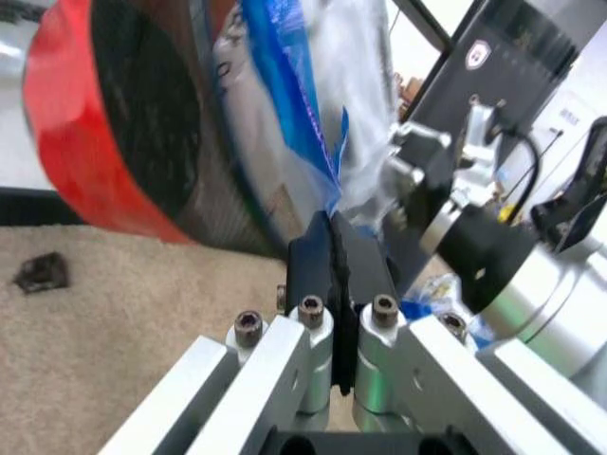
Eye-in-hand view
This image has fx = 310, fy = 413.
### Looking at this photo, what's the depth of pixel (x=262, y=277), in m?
Maybe 0.721 meters.

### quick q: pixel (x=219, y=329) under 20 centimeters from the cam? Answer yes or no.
no

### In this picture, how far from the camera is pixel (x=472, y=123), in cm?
Its depth is about 26.5 centimeters.

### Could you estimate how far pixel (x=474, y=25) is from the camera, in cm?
I'd estimate 62.7 centimeters.

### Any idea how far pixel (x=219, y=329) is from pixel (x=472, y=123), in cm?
I get 47.3 centimeters.

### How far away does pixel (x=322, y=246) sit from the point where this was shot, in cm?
Around 11.3 centimeters.

